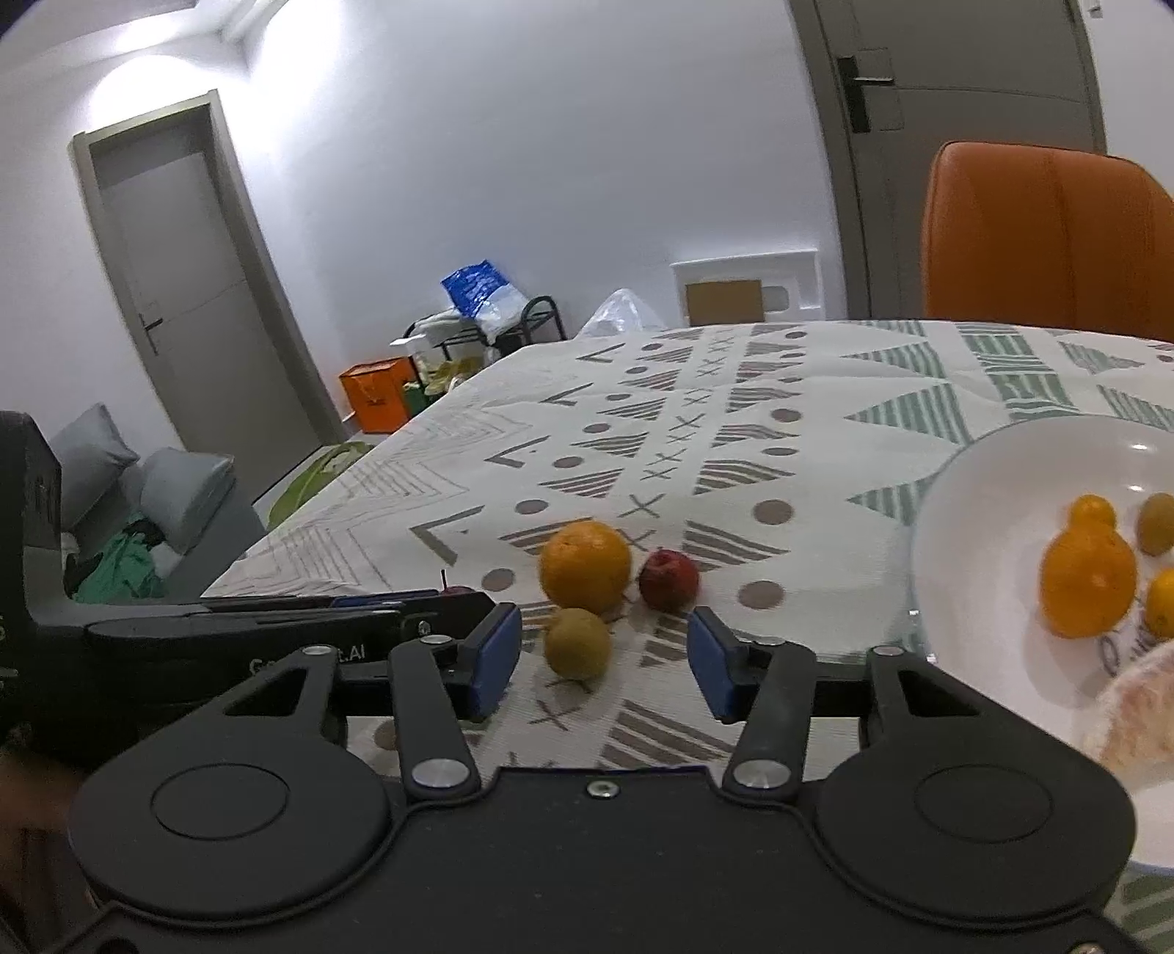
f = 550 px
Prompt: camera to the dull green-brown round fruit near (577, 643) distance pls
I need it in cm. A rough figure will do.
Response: 19

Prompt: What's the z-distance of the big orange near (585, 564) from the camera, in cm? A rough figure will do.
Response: 21

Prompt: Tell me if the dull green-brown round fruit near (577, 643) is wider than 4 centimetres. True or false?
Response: False

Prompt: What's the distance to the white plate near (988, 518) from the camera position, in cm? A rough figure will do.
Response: 17

